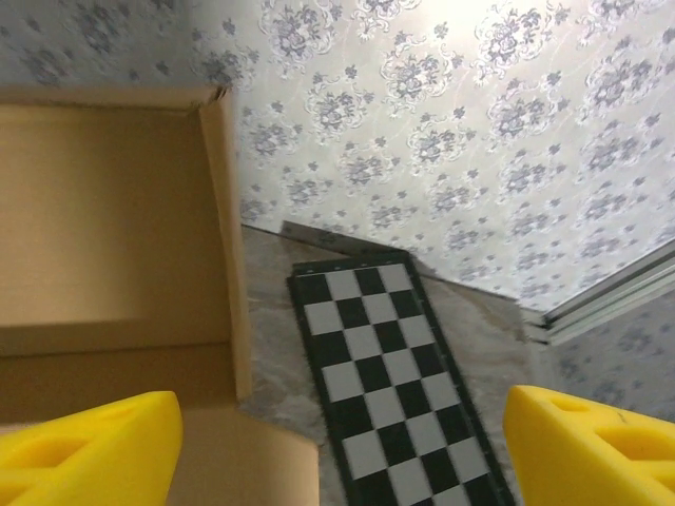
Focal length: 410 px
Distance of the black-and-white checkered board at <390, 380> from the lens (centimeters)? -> 49.0 centimeters.
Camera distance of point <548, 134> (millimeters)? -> 423 millimeters.
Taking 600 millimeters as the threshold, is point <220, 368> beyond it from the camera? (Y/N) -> N.
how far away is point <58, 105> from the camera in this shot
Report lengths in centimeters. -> 17.0 centimeters.
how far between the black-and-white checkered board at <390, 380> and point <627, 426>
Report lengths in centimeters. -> 43.6 centimeters.
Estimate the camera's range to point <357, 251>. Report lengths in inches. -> 24.4 inches.
